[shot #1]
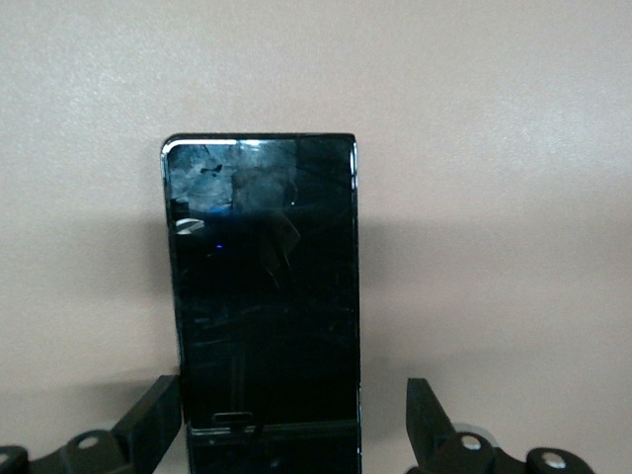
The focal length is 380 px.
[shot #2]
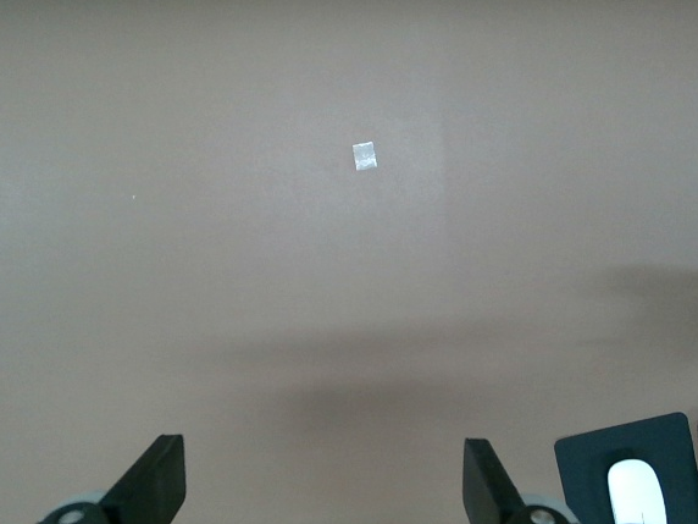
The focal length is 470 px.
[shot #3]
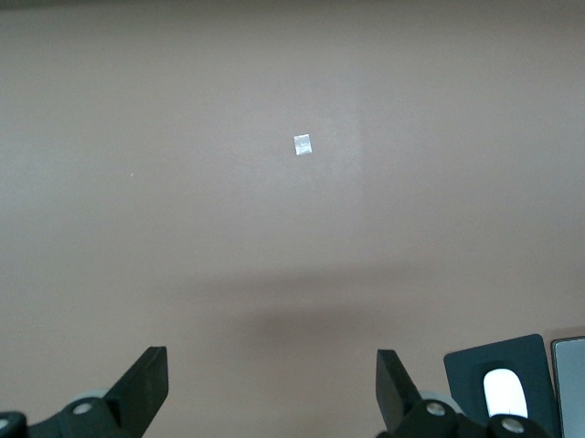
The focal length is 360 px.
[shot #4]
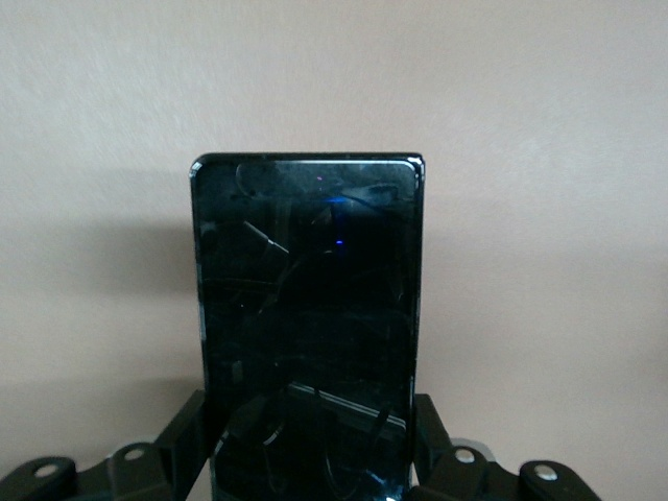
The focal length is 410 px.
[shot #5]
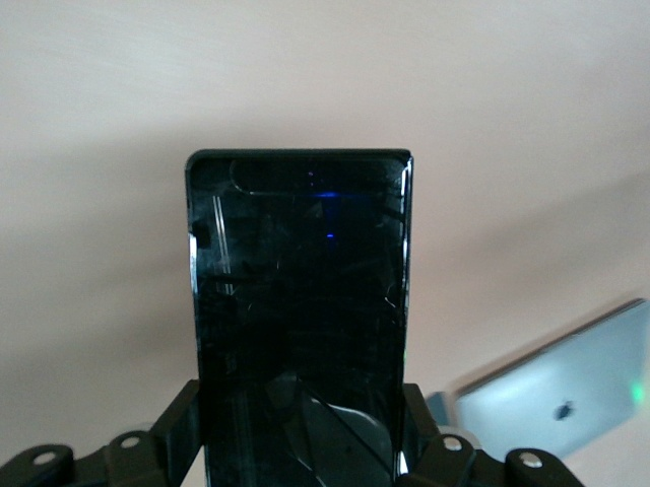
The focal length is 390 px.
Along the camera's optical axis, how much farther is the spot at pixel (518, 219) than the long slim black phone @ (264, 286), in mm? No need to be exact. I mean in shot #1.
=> 44 mm
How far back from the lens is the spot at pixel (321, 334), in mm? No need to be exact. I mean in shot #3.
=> 575 mm
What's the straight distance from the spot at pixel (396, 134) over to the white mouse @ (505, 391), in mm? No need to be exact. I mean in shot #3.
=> 441 mm
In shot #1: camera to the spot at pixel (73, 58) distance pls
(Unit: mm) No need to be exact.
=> 128 mm
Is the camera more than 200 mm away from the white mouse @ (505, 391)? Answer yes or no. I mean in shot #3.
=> Yes
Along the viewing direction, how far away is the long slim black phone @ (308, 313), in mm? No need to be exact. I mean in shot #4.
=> 122 mm
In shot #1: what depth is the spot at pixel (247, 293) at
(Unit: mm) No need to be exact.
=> 136 mm
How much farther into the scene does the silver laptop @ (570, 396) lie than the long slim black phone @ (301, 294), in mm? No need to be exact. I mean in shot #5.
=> 381 mm
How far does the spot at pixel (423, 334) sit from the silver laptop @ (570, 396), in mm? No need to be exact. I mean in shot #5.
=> 264 mm
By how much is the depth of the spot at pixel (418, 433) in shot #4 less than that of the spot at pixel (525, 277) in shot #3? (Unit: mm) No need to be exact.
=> 425 mm
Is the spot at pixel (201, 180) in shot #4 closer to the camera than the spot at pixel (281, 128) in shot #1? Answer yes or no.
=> Yes
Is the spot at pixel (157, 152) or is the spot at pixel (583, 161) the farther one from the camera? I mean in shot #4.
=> The spot at pixel (583, 161)
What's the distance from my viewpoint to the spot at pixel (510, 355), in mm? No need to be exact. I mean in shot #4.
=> 234 mm
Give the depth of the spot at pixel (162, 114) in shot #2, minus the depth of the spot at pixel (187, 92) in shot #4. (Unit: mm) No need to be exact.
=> 398 mm
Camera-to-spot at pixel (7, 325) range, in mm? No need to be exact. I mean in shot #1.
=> 135 mm
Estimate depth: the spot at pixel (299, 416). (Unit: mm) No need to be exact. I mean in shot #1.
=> 145 mm
